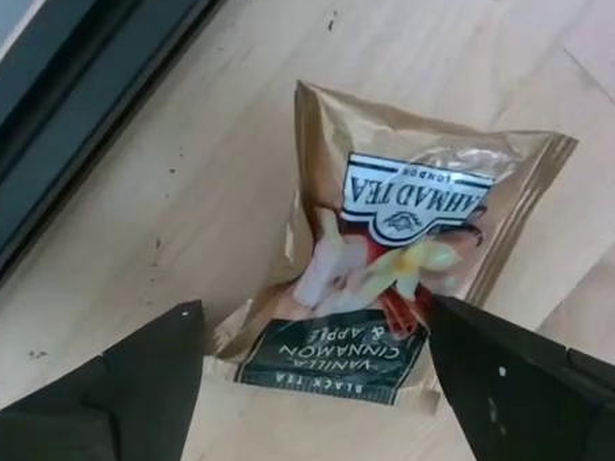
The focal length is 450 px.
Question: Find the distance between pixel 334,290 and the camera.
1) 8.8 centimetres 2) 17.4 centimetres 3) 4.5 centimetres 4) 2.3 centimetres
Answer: 1)

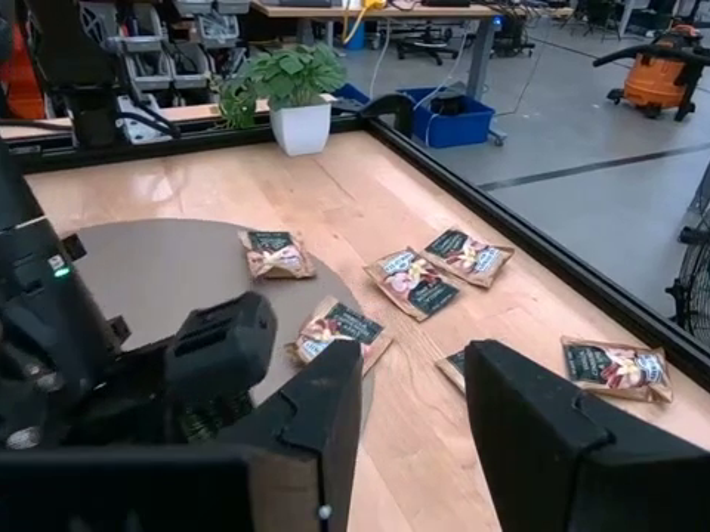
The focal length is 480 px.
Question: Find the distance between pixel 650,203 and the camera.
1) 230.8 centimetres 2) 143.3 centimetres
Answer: 1)

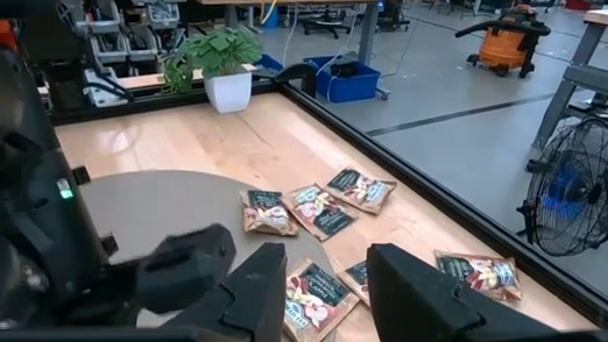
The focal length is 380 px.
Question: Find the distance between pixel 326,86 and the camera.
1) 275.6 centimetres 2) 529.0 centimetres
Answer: 1)

